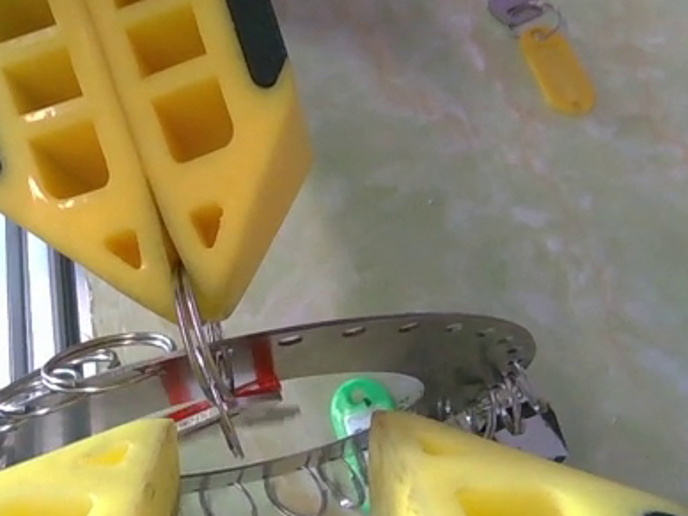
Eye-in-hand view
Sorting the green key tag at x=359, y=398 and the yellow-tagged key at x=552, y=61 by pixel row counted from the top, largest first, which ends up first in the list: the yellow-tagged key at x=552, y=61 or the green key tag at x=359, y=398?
The green key tag
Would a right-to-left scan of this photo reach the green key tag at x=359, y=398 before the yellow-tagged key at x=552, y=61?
No
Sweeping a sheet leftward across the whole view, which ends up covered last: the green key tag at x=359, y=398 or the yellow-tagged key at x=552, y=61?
The green key tag
